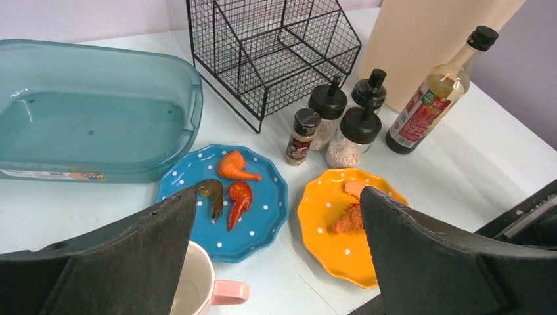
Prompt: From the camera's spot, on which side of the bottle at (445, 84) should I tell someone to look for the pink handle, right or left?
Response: left

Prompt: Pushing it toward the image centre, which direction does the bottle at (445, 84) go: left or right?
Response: left

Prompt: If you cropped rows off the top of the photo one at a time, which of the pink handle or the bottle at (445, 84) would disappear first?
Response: the bottle

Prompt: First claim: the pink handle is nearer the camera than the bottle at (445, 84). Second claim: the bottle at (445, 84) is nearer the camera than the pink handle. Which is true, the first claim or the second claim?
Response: the first claim

